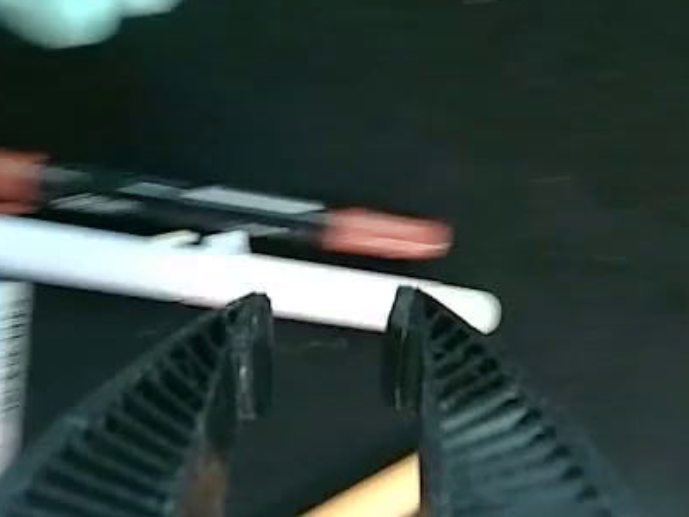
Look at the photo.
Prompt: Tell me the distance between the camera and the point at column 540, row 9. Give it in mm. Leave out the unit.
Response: 212

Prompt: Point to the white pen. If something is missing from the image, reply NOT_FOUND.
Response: column 190, row 274

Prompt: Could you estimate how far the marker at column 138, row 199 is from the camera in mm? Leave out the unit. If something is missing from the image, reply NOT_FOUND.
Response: 193

